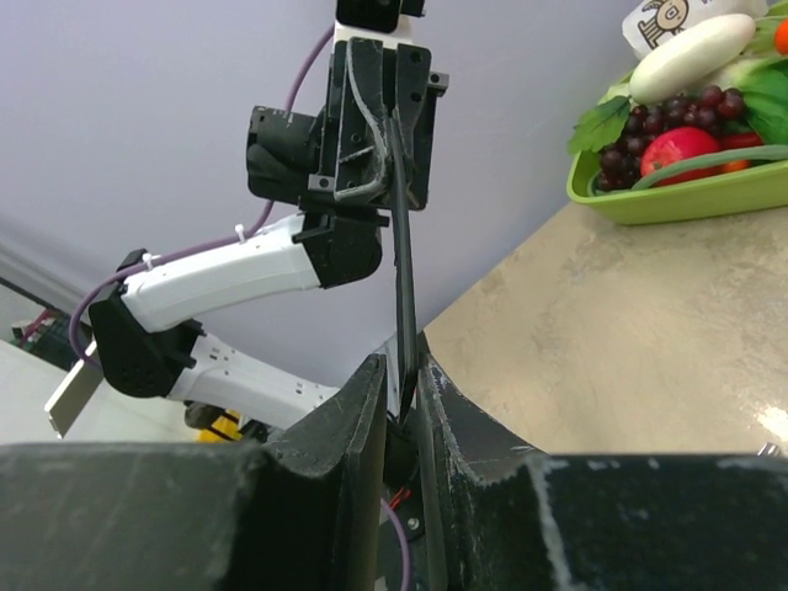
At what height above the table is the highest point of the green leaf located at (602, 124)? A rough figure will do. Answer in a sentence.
It reaches 134 mm.

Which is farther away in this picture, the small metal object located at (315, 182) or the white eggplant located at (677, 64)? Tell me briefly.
The white eggplant, by depth.

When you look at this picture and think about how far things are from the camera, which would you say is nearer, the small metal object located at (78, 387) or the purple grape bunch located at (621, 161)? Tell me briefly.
Closer: the purple grape bunch

